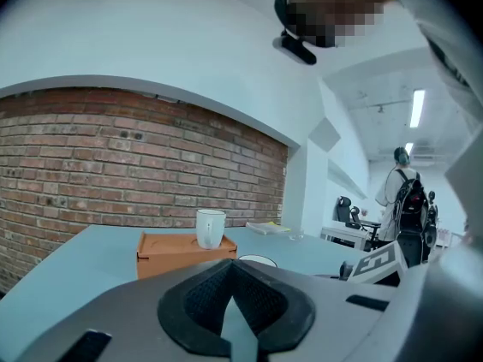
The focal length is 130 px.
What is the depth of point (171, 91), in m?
0.48
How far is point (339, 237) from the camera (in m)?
0.93
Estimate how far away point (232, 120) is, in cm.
74.4
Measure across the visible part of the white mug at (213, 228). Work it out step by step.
True span ≈ 6.7 cm
Edges: (196, 228), (223, 228)
Span in the image = 223 − 196 = 27 px
